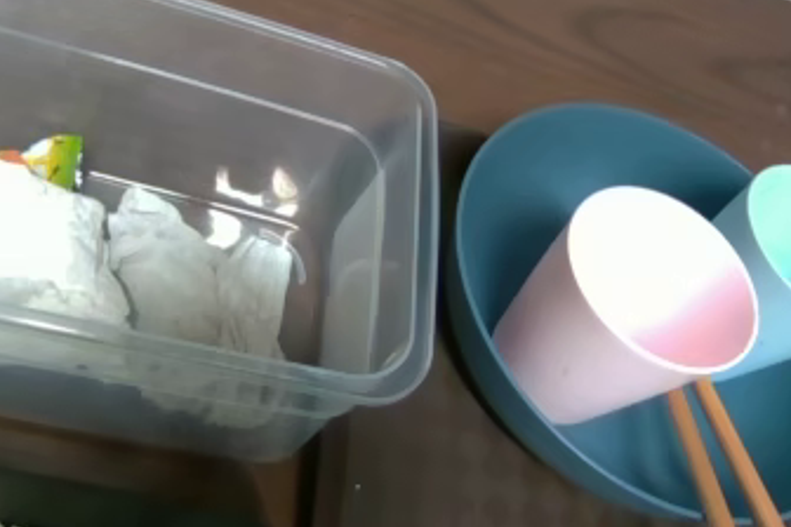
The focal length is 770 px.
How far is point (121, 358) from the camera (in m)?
0.20
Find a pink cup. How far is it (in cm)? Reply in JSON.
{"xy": [625, 297], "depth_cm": 31.3}
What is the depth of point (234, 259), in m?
0.27
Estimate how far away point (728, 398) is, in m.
0.36
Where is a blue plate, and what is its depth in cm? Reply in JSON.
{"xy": [577, 149], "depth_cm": 37.7}
